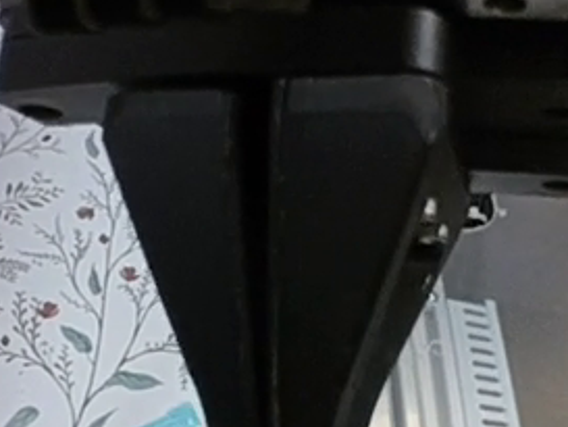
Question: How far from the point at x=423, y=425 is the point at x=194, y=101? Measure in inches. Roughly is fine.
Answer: About 14 inches.

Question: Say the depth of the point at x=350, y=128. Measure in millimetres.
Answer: Roughly 85 millimetres from the viewpoint.

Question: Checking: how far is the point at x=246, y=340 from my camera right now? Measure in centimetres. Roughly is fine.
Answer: Around 10 centimetres.

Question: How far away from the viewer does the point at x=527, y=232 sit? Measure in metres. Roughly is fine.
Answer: That's 0.55 metres.

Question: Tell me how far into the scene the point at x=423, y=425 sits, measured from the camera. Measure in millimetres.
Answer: About 396 millimetres.

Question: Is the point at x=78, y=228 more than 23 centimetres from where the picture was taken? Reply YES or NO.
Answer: YES

